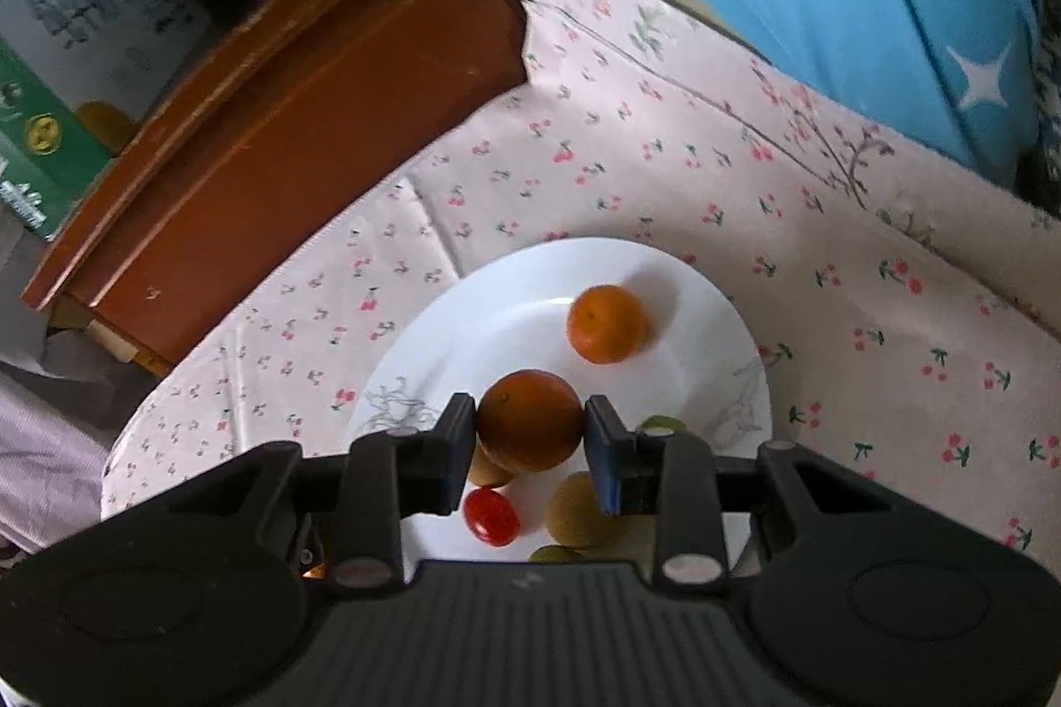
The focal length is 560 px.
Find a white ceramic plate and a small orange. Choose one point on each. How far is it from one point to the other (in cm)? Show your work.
White ceramic plate: pixel (502, 321), depth ≈ 28.3 cm
Small orange: pixel (607, 318), depth ≈ 22.4 cm
Difference across the image ≈ 4.5 cm
Depth difference = 28.3 − 22.4 = 5.9 cm
Distance = √(difference across the image² + depth difference²) = √(4.5² + 5.9²) = 7.4 cm
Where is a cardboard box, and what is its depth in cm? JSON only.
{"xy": [101, 36], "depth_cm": 32.8}
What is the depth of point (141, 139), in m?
0.31
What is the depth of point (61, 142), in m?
0.28
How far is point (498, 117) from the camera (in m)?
0.39
